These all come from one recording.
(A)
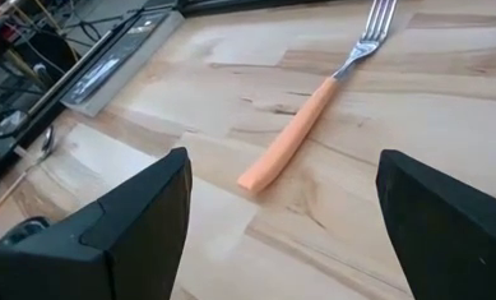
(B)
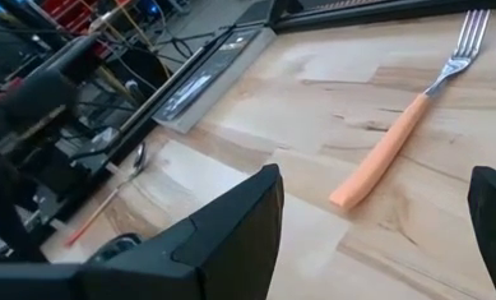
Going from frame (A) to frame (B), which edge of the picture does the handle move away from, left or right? Left.
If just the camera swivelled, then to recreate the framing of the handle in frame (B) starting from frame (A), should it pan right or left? Left.
